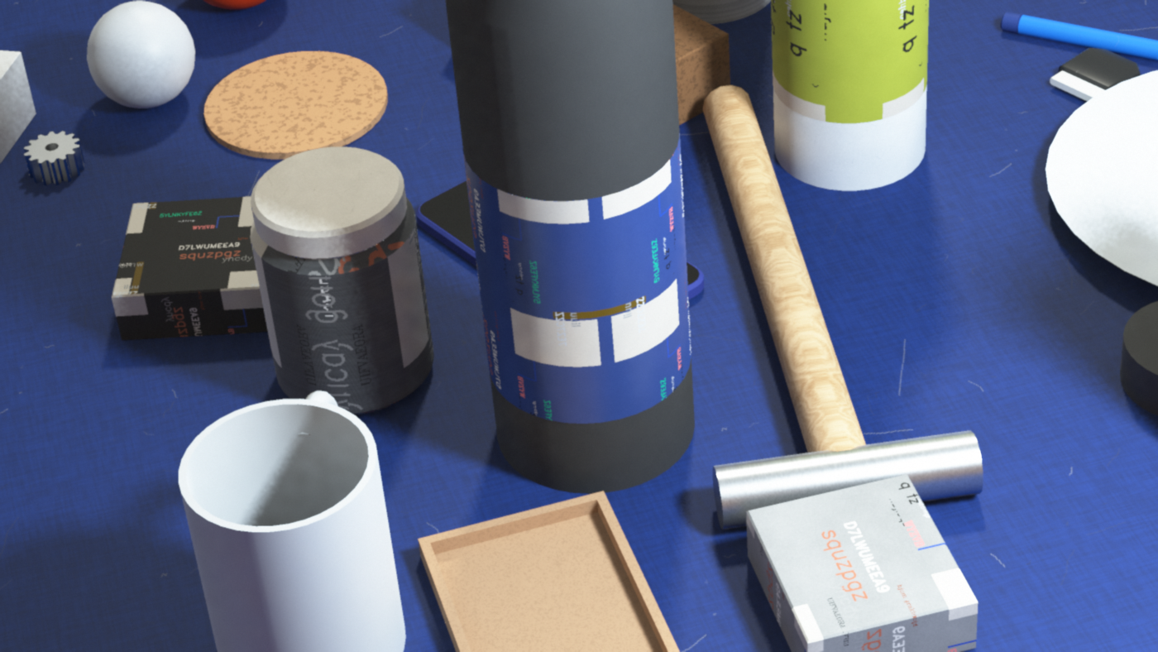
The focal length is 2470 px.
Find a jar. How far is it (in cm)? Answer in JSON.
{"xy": [342, 278], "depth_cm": 105.9}
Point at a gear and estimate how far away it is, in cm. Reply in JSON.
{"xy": [54, 158], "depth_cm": 126.8}
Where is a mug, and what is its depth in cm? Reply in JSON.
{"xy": [300, 563], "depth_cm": 92.5}
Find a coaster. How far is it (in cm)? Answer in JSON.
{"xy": [295, 104], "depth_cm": 131.1}
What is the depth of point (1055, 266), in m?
1.164
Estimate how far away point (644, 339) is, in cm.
101.9
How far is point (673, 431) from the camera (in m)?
1.063
